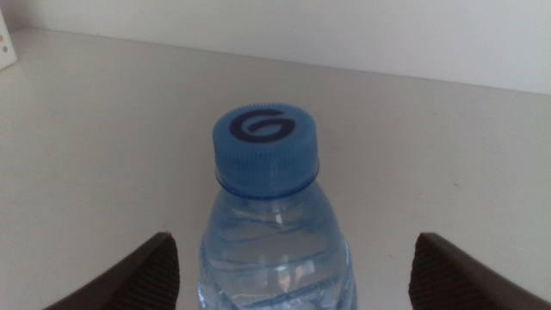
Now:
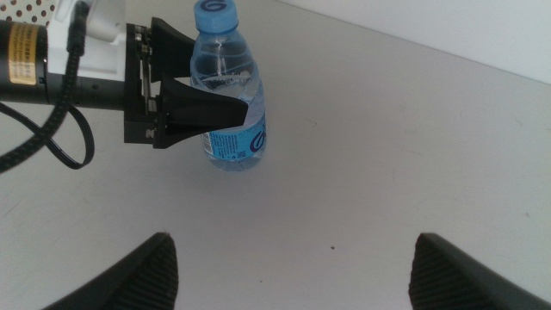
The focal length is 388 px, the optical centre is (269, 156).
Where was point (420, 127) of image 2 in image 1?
[335, 131]
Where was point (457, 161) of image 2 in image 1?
[374, 153]
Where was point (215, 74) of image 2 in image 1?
moved
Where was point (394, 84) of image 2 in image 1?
[307, 101]
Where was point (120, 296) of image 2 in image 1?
on the gripper
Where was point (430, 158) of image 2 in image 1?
[346, 154]
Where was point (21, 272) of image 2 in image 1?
out of view
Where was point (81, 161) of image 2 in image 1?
out of view
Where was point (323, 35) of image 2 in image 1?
[237, 73]
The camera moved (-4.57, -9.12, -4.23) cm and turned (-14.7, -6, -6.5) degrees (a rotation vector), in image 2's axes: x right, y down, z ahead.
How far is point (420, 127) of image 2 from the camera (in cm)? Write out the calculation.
Match in image 1: (335, 131)
Lens distortion: small
Without the rotation = (335, 131) rotated by (14.7, 6, 6.5) degrees = (391, 36)
Parallax in y = 36 - 127 = -91 px
Pixels from centre = 36 - 156 = -120 px
Depth = (focal length * move down - pixels from centre * move ahead) / parallax = (388 * (-9.12) - (-120) * (-4.23)) / (-91) = (-3538.56 - 507.6) / (-91) = -4046.16 / (-91) = 44.5 cm
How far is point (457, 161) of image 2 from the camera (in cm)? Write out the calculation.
Match in image 1: (374, 153)
Lens distortion: small
Without the rotation = (374, 153) rotated by (14.7, 6, 6.5) degrees = (429, 65)
Parallax in y = 65 - 161 = -96 px
Pixels from centre = 65 - 156 = -91 px
Depth = (focal length * move down - pixels from centre * move ahead) / parallax = (388 * (-9.12) - (-91) * (-4.23)) / (-96) = (-3538.56 - 384.93) / (-96) = -3923.49 / (-96) = 40.9 cm
